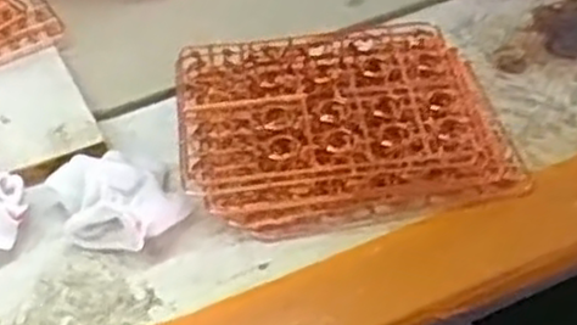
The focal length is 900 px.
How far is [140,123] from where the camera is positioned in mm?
765

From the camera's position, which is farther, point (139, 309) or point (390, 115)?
point (390, 115)

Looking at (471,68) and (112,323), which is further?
(471,68)

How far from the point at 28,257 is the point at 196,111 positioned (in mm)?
174

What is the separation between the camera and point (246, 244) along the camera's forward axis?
669 millimetres

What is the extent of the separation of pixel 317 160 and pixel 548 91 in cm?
22.2

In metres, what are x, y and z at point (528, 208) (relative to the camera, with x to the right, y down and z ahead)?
(0.181, 0.035, 0.684)

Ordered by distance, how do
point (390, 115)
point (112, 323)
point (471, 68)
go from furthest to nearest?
point (471, 68), point (390, 115), point (112, 323)

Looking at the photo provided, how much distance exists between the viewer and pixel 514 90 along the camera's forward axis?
76.9 centimetres

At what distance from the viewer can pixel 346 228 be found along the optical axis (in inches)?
26.74

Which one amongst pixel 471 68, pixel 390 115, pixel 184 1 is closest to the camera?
pixel 390 115

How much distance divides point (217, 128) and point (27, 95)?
17.2cm

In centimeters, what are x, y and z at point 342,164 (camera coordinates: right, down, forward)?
(4.0, 0.2, 67.7)

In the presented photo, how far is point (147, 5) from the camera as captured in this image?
0.86 metres

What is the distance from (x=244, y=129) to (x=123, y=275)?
14.9 cm

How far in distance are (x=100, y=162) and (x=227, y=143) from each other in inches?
3.88

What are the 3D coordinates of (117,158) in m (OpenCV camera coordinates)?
(-0.134, -0.003, 0.702)

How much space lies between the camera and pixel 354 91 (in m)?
0.72

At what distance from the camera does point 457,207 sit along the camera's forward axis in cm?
68.9

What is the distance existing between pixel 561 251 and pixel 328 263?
0.562ft

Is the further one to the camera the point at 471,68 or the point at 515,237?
the point at 471,68

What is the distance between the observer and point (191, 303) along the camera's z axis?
2.104 ft

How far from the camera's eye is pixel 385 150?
26.70 inches
